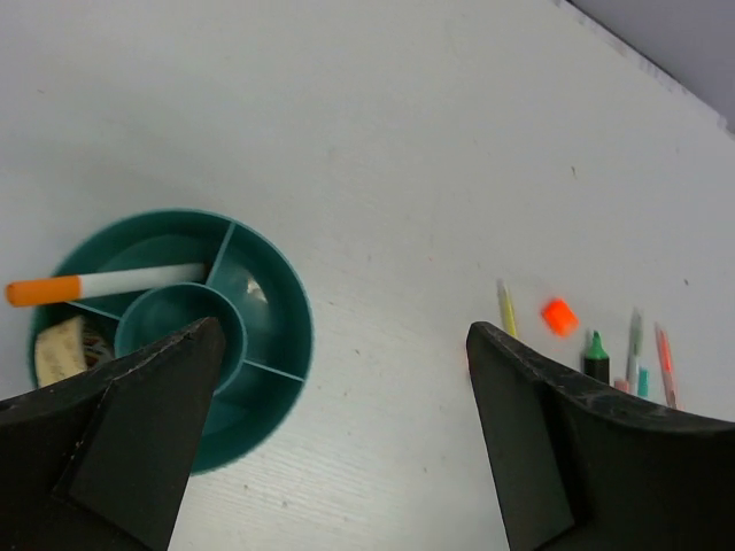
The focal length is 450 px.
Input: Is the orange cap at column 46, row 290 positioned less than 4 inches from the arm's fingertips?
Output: No.
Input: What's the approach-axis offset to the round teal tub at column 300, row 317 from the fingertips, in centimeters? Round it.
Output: Around 8 centimeters forward.
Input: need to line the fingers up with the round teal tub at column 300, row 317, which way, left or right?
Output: From what I can see, left.
